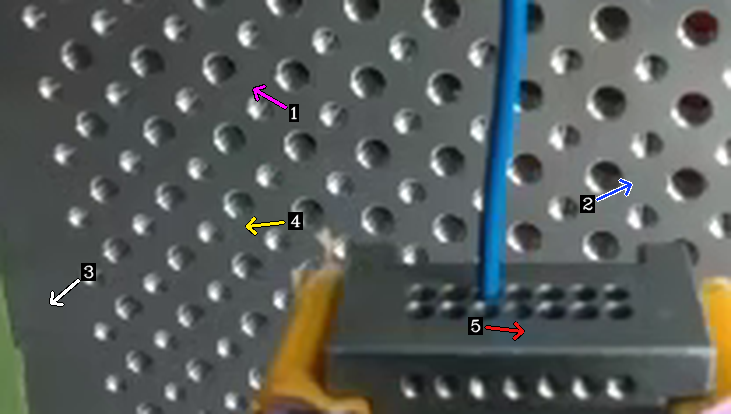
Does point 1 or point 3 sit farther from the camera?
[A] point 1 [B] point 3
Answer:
B
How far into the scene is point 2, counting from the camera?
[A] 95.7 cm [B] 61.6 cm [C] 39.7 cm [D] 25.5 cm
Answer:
D
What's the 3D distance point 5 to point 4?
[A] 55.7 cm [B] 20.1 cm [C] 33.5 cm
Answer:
B
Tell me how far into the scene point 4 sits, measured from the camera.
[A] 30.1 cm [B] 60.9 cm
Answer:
A
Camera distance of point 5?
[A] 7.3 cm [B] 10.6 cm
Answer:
B
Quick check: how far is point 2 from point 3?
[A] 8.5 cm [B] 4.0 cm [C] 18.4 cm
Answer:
C
